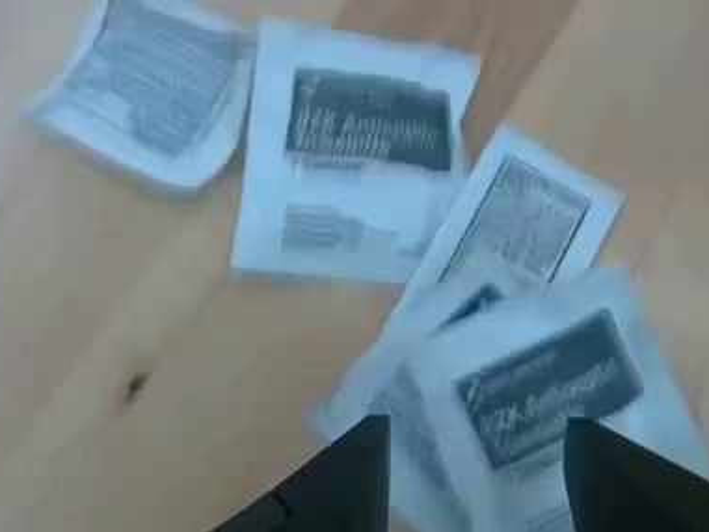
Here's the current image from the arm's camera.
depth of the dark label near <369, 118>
13.1 centimetres
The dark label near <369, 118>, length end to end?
3.4 centimetres
